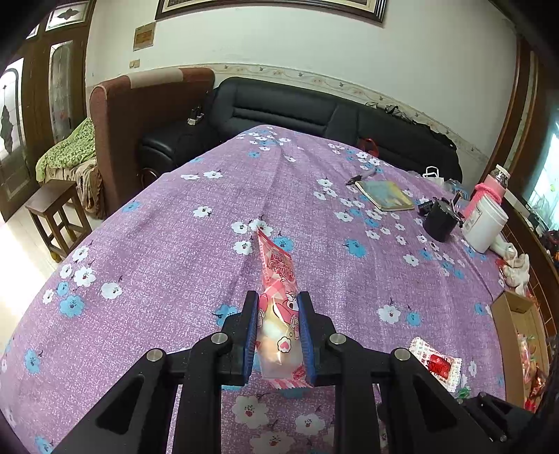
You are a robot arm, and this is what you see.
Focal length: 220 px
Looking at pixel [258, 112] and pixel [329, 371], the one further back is pixel [258, 112].
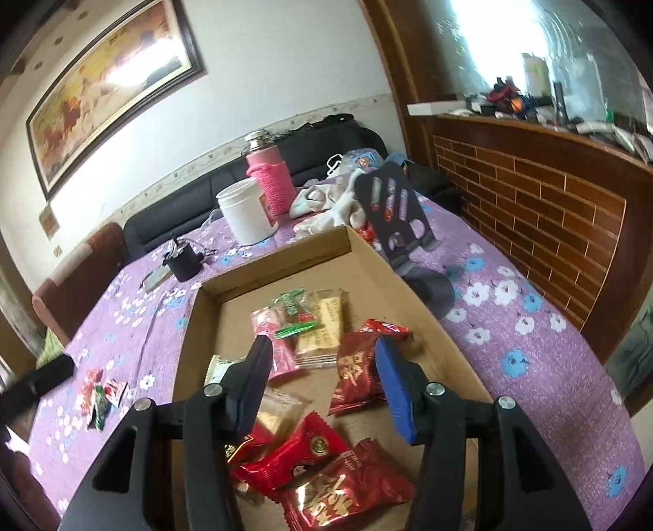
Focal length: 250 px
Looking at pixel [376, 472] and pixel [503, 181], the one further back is pixel [503, 181].
